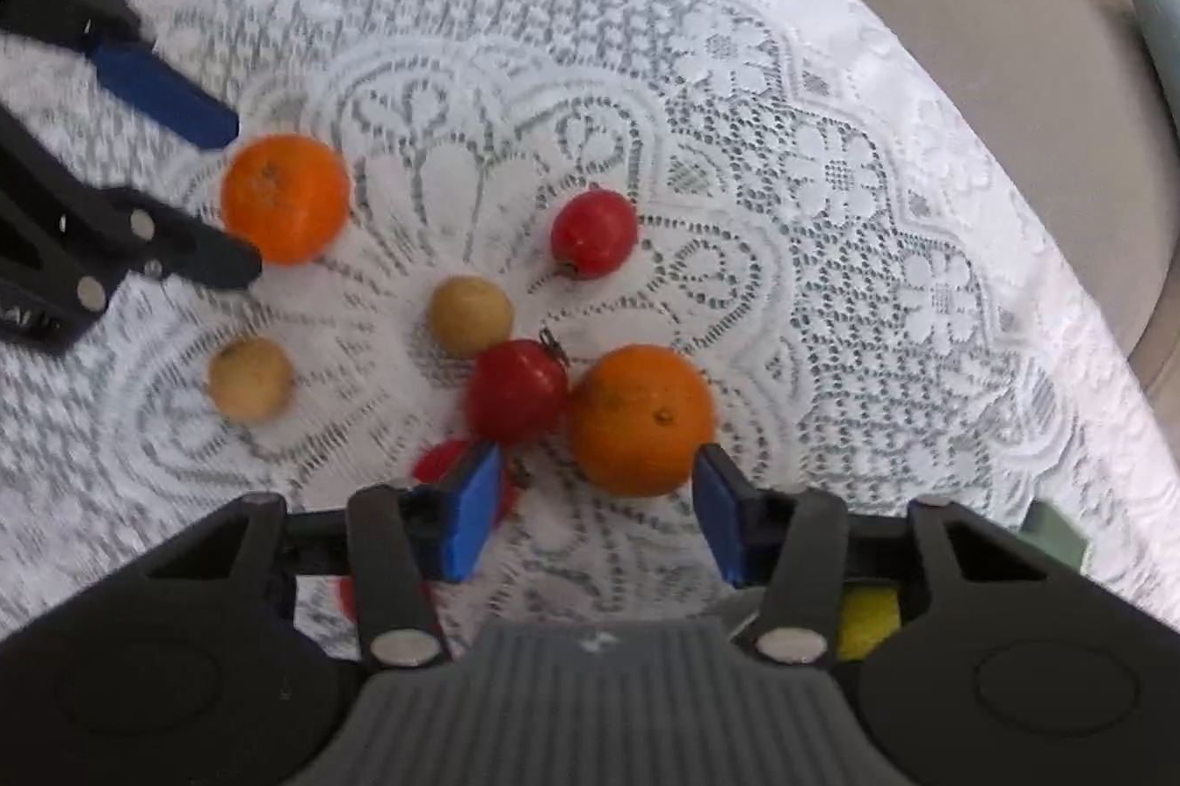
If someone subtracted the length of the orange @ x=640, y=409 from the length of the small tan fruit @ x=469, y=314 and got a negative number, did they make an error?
No.
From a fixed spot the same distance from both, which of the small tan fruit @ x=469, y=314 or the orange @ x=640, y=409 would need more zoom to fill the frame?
The small tan fruit.
